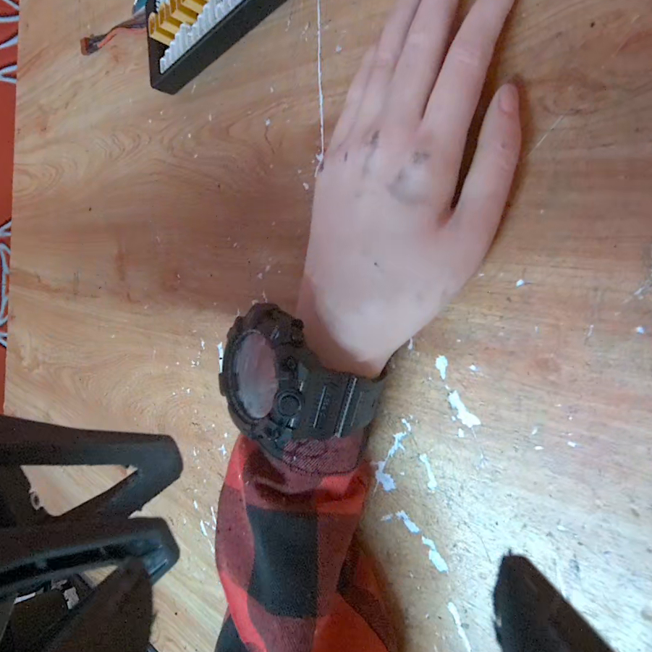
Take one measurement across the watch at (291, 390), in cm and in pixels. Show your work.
Actual span ≈ 7.2 cm
Edges: (223, 351), (361, 430)
Span in pixels = √((361 − 223)² + (430 − 351)²) = 159 px
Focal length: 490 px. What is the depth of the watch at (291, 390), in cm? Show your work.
Depth = focal length × actual span / span in pixels = 490 × 7.2 / 159 = 22.2 cm
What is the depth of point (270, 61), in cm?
30.7
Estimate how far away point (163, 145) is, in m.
0.391
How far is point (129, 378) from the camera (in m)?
0.425
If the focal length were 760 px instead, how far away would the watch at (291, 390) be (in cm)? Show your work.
Depth = focal length × actual span / span in pixels = 760 × 7.2 / 159 = 34.4 cm
